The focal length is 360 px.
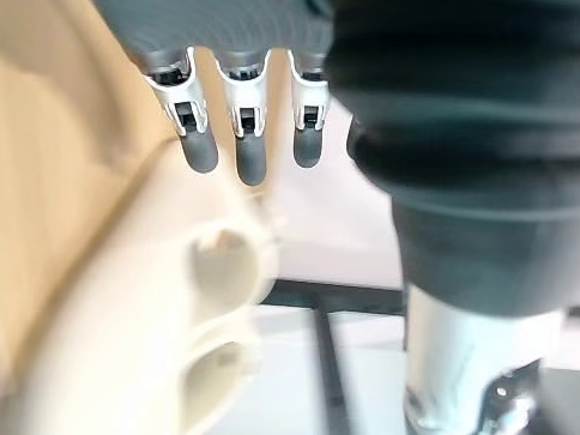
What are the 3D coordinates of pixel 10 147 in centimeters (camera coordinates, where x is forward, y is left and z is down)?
(7.8, 6.3, -1.6)

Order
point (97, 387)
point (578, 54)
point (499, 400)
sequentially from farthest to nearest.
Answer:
point (97, 387) > point (499, 400) > point (578, 54)

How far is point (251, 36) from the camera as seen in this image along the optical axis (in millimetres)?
72

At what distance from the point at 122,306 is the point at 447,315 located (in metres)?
0.092

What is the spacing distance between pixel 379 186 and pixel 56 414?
3.80 inches

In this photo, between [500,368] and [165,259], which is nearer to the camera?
[500,368]

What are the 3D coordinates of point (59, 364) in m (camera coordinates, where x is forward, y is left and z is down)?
(0.086, 0.058, 0.037)

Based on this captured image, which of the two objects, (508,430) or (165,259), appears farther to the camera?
(165,259)

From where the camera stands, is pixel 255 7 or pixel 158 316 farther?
pixel 158 316

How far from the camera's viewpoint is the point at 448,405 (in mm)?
74

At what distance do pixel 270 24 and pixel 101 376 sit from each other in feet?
0.331

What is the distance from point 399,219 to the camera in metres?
0.069

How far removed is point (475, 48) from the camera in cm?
5.0

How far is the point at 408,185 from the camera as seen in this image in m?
0.061

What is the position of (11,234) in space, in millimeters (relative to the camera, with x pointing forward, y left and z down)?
(75, 60, 4)

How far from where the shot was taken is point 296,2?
0.064 m

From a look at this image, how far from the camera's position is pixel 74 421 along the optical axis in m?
0.093

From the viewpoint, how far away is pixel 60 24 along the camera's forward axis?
0.094 metres

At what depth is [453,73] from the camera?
5.2cm

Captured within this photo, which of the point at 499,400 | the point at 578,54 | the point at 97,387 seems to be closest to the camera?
the point at 578,54

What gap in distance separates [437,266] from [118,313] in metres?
0.091

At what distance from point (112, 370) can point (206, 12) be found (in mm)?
99
